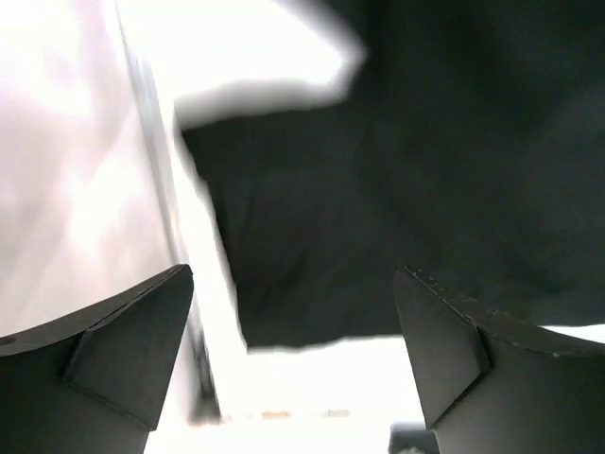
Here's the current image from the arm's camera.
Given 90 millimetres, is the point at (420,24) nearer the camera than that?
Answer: No.
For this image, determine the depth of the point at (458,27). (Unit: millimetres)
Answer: Approximately 211 millimetres.
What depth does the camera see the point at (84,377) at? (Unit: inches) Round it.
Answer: Approximately 3 inches.
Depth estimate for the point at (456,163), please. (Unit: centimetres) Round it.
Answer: Approximately 24 centimetres.
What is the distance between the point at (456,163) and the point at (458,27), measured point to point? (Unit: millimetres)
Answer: Approximately 78 millimetres.
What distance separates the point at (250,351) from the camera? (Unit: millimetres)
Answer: Approximately 303 millimetres.
